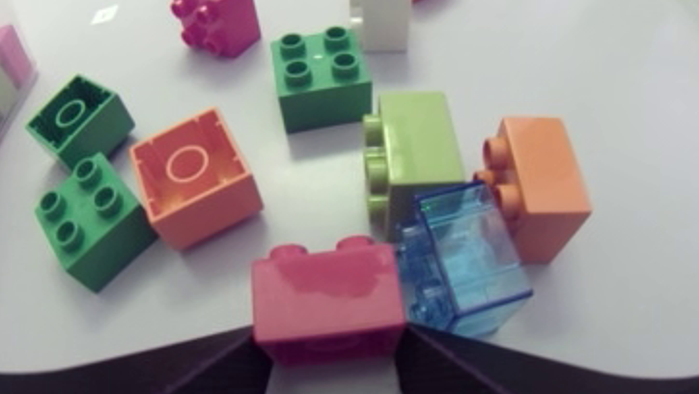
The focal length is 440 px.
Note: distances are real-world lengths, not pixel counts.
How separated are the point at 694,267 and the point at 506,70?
0.358 feet

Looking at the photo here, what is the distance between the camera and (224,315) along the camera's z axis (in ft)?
0.39

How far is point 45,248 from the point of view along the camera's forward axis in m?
0.13

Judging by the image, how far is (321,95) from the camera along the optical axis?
0.468 ft

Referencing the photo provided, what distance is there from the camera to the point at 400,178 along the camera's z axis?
0.10 m

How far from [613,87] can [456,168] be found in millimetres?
118

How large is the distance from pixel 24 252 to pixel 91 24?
0.485 ft

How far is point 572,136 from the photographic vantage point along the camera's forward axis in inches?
5.97

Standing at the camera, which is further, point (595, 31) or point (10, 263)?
point (595, 31)

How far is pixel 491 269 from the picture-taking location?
0.307ft

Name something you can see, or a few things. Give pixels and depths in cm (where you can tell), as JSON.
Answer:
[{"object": "red brick", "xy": [329, 296], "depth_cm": 9.7}, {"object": "clear blue brick", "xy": [468, 265]}]

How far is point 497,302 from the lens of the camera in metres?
0.09

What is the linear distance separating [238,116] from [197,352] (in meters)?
0.11

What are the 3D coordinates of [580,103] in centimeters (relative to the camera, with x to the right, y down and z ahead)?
(9.6, -4.0, 16.1)

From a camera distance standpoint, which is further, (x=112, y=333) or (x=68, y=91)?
(x=68, y=91)

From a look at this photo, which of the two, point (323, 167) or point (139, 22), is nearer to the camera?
point (323, 167)

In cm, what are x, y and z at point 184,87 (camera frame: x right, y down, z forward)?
(-6.9, -4.7, 17.1)

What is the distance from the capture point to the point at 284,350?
0.316ft
